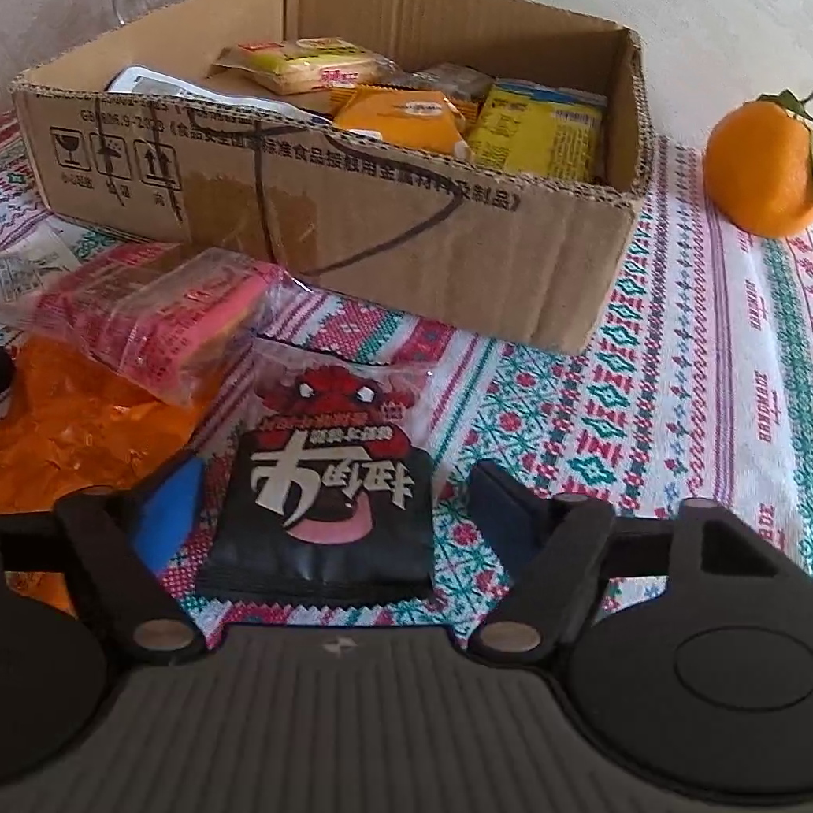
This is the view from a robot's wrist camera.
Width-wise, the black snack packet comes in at 5.3 centimetres.
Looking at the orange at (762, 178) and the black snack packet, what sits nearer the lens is the black snack packet.
